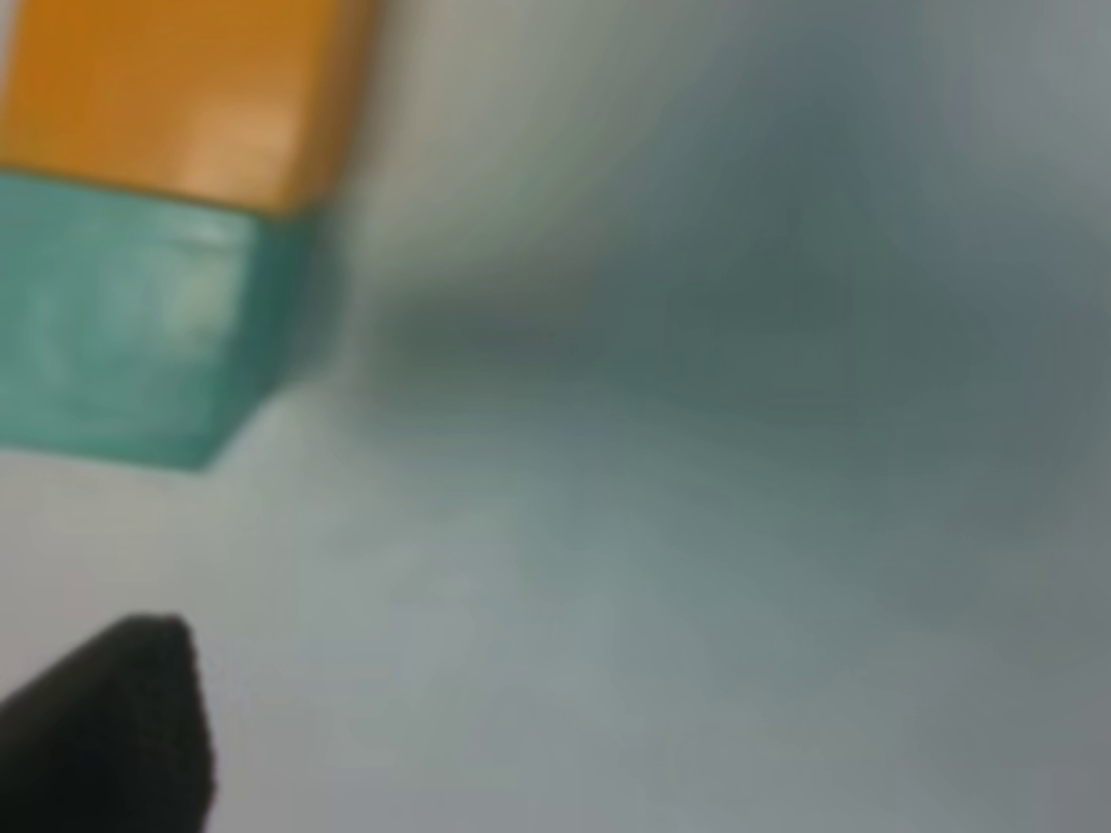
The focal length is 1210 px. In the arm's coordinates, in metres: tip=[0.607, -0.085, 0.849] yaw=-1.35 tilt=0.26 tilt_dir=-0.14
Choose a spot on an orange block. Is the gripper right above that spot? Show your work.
Orange block: at (190, 51)
Spot straight below the gripper: (626, 479)
Offset right in the image ≈ -0.060 m
Offset up in the image ≈ 0.065 m
Image right, in the arm's axes = (cos(yaw), sin(yaw)) = (cos(-1.35), sin(-1.35)) = (0.219, -0.976)
Image up, in the arm's axes = (-sin(yaw), cos(yaw)) = (0.976, 0.219)
Move = offset right * image right + offset up * image up = -0.060 * (0.219, -0.976) + 0.065 * (0.976, 0.219) = (0.050, 0.073) m
Target = tip + move = (0.607, -0.085) + (0.050, 0.073) = (0.657, -0.012) m
Length of the move = sqrt(0.050^2 + 0.073^2) = 0.088 m
Lined up (within 0.02 m)? 0.088 >= 0.02, so no
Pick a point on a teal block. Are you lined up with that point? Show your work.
Teal block: at (146, 307)
Spot straight below the gripper: (626, 479)
Offset right in the image ≈ -0.069 m
Offset up in the image ≈ 0.030 m
Image right, in the arm's axes = (cos(yaw), sin(yaw)) = (cos(-1.35), sin(-1.35)) = (0.219, -0.976)
Image up, in the arm's axes = (-sin(yaw), cos(yaw)) = (0.976, 0.219)
Move = offset right * image right + offset up * image up = -0.069 * (0.219, -0.976) + 0.030 * (0.976, 0.219) = (0.014, 0.074) m
Target = tip + move = (0.607, -0.085) + (0.014, 0.074) = (0.621, -0.011) m
Length of the move = sqrt(0.014^2 + 0.074^2) = 0.075 m
Lined up (within 0.02 m)? 0.075 >= 0.02, so no
